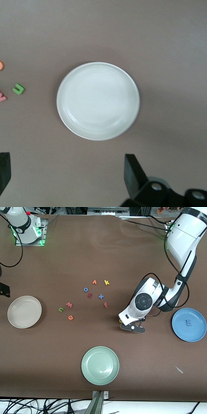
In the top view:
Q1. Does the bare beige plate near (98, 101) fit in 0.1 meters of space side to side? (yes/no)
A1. no

